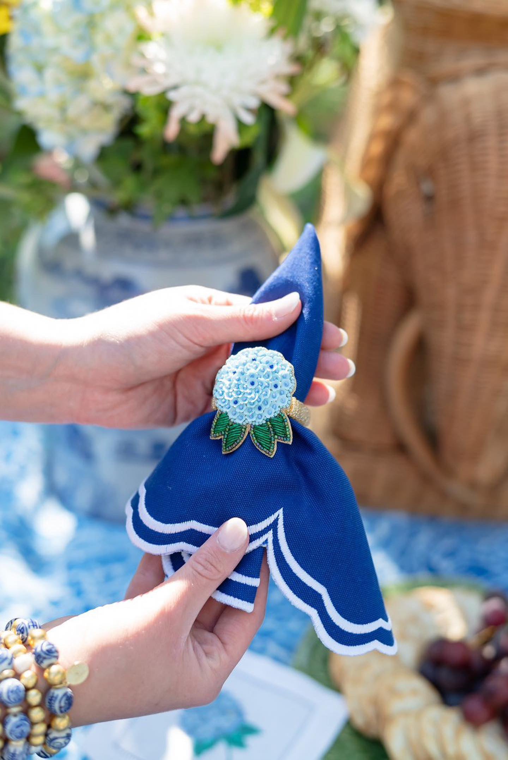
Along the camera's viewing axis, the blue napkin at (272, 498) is 616 millimeters out.
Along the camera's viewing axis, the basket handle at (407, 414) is 982 millimeters out.
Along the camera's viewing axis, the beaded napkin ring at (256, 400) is 621 millimeters out.
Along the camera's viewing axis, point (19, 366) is 719 millimeters out.
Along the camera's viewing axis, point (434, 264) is 867 millimeters out.
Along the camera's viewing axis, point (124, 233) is 876 millimeters out.
